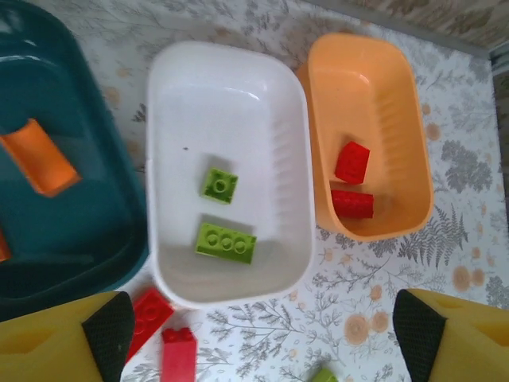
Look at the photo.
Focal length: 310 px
With the camera turning rightward, would whatever is at the centre of the current view leave the shot later or earlier than the teal container at (76, 242)? Format: JSON -> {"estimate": "later"}
Which way, left or right, would the orange lego at (40, 159) travel in the picture if someone kicked it straight at the green lego at (218, 242)? Format: JSON -> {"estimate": "right"}
Which way do you tap the orange lego at (40, 159), left or right in this view, to close the gap between it and the green lego at (218, 242)? Format: JSON -> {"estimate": "right"}
